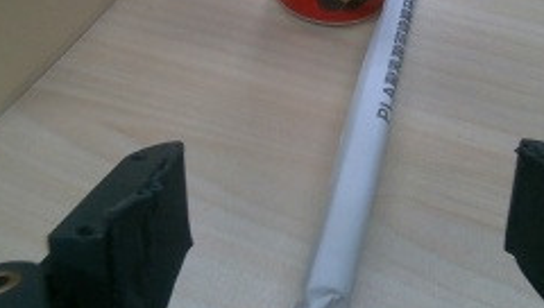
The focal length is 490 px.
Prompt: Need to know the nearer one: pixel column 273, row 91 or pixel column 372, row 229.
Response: Pixel column 372, row 229 is closer.

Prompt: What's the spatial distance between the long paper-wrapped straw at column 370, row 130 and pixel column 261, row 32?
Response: Approximately 0.079 m.

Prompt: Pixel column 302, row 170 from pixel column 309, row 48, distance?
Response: Around 0.064 m, point to point.

